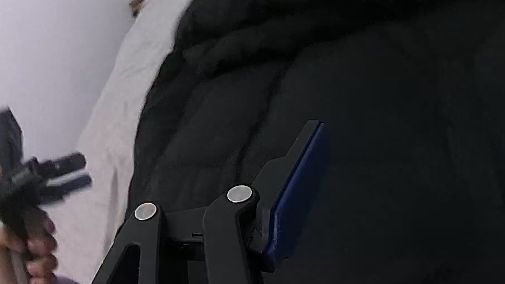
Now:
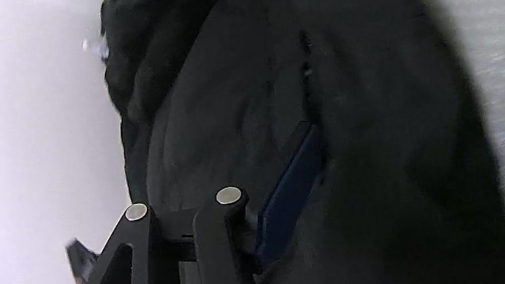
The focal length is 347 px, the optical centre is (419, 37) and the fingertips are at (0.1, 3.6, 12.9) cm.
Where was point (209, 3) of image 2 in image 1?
[363, 22]
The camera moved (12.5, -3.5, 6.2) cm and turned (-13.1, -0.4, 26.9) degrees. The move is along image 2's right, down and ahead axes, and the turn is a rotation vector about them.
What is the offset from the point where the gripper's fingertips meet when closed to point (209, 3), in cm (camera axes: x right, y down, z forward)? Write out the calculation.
Match in image 1: (363, 22)
Lens distortion: too large to triangulate
Estimated depth ≈ 26.3 cm
Right of the camera ≈ -18.4 cm
Down from the camera ≈ -2.9 cm
From the fingertips = (right, down, depth) − fingertips = (-18.4, -2.9, 26.3) − (0.1, 3.6, 12.9) = (-18.5, -6.5, 13.4) cm
Between the fingers? no
